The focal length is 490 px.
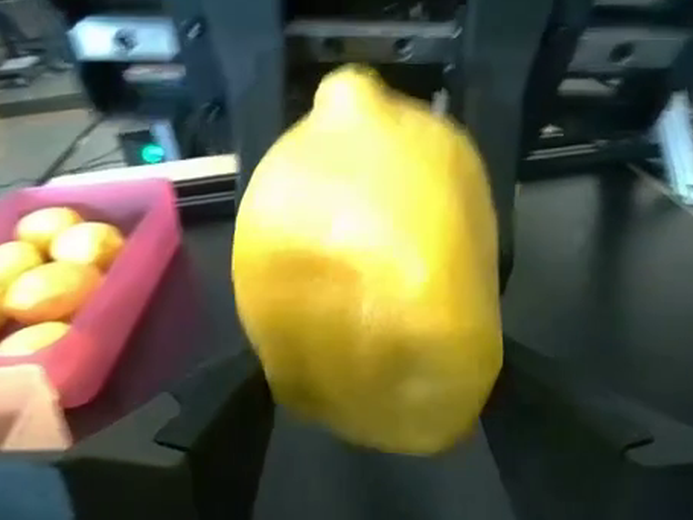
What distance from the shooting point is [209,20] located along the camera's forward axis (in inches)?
4.33

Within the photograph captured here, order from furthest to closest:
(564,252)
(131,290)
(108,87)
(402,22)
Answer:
(564,252) > (131,290) > (108,87) > (402,22)

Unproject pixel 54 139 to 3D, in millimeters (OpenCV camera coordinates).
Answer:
(-2063, -848, 3418)

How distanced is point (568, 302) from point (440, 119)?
348 millimetres

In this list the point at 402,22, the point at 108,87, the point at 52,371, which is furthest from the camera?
the point at 52,371

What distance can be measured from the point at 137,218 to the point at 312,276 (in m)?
0.535

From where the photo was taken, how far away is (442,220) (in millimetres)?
79

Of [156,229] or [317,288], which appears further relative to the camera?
[156,229]

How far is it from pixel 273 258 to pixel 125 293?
36.0 centimetres

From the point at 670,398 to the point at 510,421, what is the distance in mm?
293

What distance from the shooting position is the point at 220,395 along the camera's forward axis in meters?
0.072

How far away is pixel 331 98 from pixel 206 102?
64mm

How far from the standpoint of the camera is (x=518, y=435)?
3.34 inches

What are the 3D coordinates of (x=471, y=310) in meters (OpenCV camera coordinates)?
(0.020, 0.008, 0.080)

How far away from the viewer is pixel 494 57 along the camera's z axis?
11.0cm

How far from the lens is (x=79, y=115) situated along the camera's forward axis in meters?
3.800

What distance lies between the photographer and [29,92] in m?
4.350

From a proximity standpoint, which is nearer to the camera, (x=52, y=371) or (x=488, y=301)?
(x=488, y=301)

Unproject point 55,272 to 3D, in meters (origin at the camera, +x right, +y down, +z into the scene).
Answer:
(-0.246, 0.010, 0.409)

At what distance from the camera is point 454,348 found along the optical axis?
0.079m

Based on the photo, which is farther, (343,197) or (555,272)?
(555,272)

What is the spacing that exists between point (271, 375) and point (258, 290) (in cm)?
1.9

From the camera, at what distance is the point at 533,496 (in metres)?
0.080
